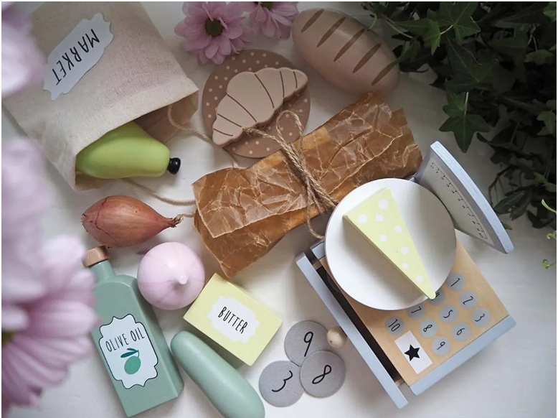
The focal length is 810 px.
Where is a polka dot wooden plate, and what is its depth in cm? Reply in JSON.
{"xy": [221, 90], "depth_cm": 56.4}
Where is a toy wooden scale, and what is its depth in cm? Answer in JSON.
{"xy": [402, 308], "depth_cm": 52.1}
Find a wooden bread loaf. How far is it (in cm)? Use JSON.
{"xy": [345, 52], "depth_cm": 53.6}
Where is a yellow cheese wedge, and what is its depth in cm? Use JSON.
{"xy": [391, 237], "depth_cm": 51.2}
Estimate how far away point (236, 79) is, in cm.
56.0
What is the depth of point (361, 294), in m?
0.52
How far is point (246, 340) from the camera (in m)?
0.55
